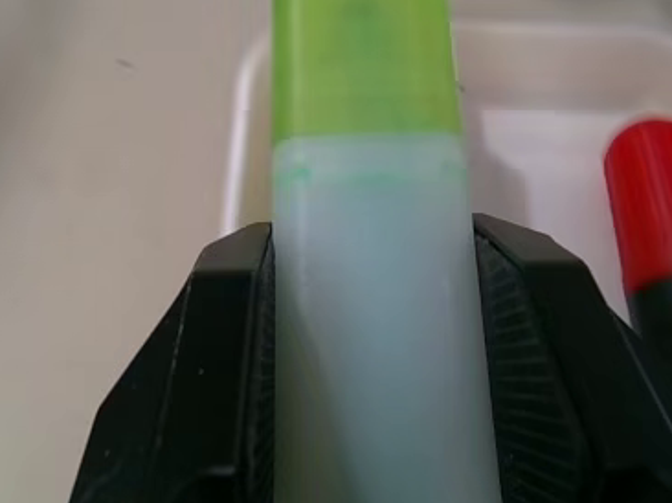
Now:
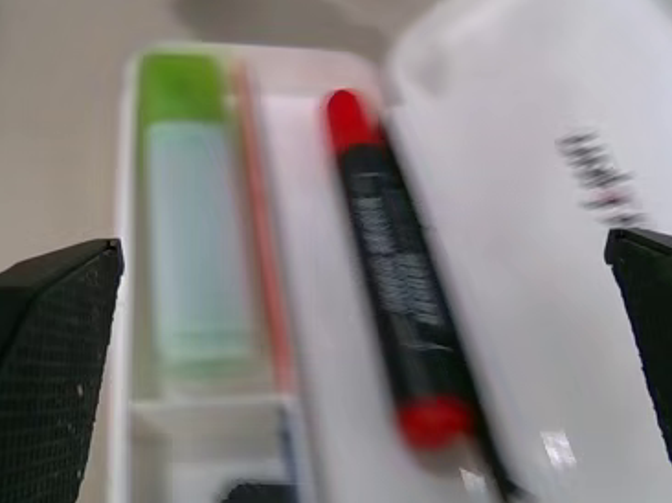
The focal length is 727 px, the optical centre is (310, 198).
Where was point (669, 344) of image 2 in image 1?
on the gripper
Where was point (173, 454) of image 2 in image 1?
out of view
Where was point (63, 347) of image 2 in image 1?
on the gripper
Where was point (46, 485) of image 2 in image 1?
on the gripper
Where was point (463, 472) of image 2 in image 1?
out of view
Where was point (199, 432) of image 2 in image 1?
out of view
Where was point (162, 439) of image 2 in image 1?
out of view
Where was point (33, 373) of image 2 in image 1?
on the gripper
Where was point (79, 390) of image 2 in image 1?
on the gripper
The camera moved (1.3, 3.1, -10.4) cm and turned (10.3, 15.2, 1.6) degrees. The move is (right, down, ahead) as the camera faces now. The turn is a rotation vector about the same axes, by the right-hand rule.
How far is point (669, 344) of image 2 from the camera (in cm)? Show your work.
Same point in image 1: it moves with the camera, so can't triangulate
Depth by eye ~ 8.7 cm
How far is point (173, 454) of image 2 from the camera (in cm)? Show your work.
Same point in image 1: out of view, so can't triangulate
Depth by eye ~ 17.2 cm
